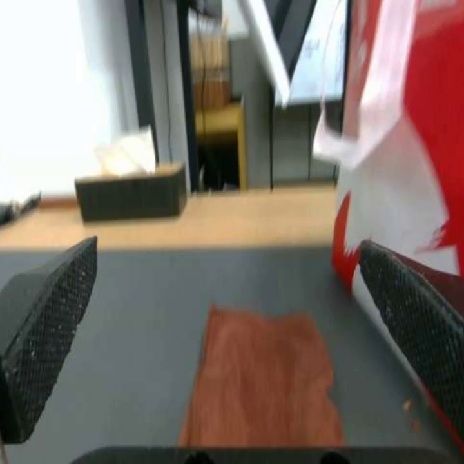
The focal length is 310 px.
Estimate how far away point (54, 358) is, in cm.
8.9
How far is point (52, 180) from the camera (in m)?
0.873
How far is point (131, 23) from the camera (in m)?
0.851
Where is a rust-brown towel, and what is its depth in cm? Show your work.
Pixel: (265, 371)
Edges: (196, 377), (332, 377)
Span in pixels = 332 - 196 = 136 px
Physical span ≈ 11.8 cm
Depth = focal length · physical span / span in pixels = 310 · 11.8 / 136 = 26.9 cm
